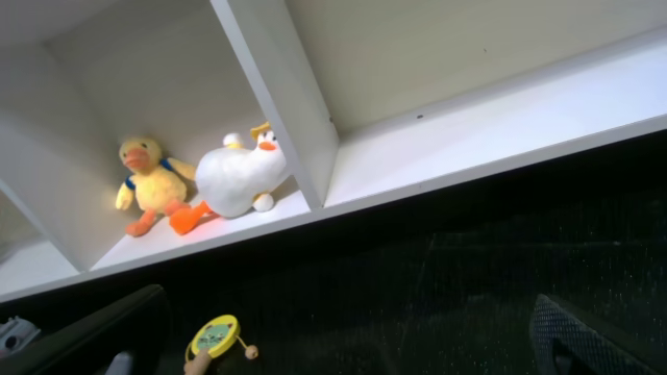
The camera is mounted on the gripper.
In the picture, do the jaws of the gripper sit to the left or to the right of the rattle?
Right
Answer with one object name: which is farther from the gripper's fingertips, the yellow plush duck at [149, 186] or the white plush duck at [239, 178]?
The yellow plush duck
If someone slid the rattle over to the yellow plush duck at [149, 186], would it travel up or down in the frame?
Up
